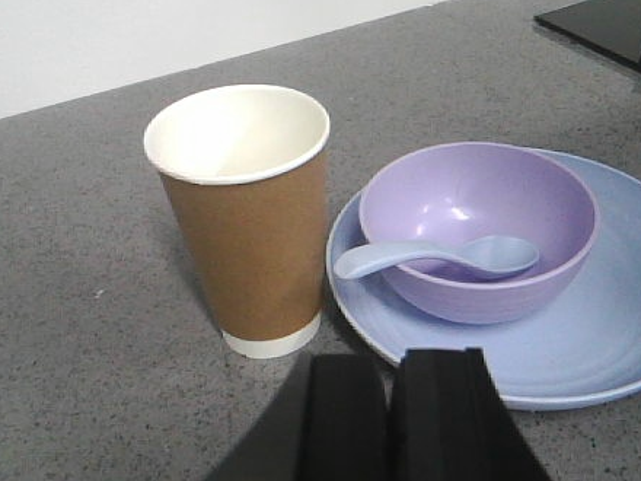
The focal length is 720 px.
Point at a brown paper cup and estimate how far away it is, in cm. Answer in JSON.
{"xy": [246, 222], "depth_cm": 33.5}
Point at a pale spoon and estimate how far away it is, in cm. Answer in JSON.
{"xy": [436, 251], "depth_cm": 38.9}
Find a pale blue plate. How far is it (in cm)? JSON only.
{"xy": [637, 315], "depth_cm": 41.6}
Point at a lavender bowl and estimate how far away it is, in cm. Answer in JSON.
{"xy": [478, 229], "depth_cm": 47.2}
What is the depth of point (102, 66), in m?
0.665
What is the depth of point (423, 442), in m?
0.090
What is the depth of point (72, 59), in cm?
64.6
